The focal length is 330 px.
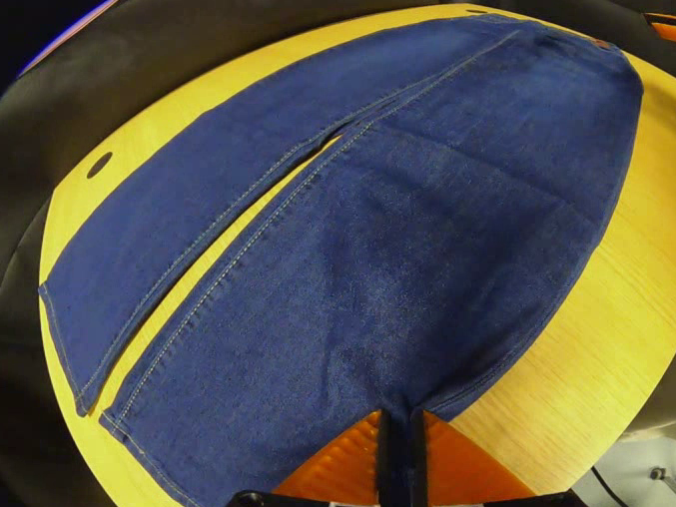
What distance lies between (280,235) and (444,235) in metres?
0.10

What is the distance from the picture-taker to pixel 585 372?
4.34 inches

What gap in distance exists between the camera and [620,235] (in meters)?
0.14

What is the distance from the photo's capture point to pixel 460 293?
5.82 inches

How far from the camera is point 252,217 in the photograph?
214mm

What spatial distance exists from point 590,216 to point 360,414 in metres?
0.18

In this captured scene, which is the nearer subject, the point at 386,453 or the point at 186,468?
the point at 386,453

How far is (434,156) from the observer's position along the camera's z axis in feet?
0.65

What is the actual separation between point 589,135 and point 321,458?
296 mm

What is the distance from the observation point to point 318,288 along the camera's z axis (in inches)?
6.69

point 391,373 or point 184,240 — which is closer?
point 391,373

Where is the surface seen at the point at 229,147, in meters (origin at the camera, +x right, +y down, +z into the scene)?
(-0.104, -0.112, 0.270)

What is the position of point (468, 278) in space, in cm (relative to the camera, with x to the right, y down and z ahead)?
(6.6, 1.4, 15.1)

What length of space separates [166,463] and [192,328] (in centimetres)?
10.2

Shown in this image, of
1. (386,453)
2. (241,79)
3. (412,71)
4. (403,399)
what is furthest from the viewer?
(241,79)

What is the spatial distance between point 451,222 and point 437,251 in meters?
0.02

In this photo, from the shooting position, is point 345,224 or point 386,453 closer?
point 386,453

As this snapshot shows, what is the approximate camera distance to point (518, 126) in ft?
0.65

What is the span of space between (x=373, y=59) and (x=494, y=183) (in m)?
0.26

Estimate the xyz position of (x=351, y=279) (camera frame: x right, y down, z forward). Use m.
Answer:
(0.007, 0.016, 0.167)

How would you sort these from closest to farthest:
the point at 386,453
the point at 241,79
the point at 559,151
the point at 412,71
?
the point at 386,453, the point at 559,151, the point at 412,71, the point at 241,79

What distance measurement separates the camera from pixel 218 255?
0.20 m

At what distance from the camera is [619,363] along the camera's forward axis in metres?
0.11
